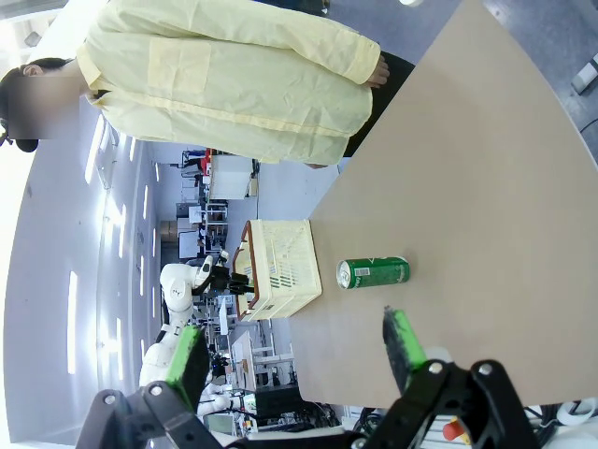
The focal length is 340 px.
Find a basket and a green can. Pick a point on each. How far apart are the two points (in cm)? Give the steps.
Basket: at (275, 256), depth ≈ 99.6 cm
Green can: at (356, 273), depth ≈ 56.8 cm
Offset in the image plane ≈ 17.0 cm
Depth offset = 99.6 - 56.8 = 42.8 cm
Distance = √(offset in the image plane² + depth offset²) = √(17.0² + 42.8²) = 46.1 cm
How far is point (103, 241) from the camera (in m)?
3.981
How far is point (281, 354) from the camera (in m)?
3.650
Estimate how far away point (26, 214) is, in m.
2.402
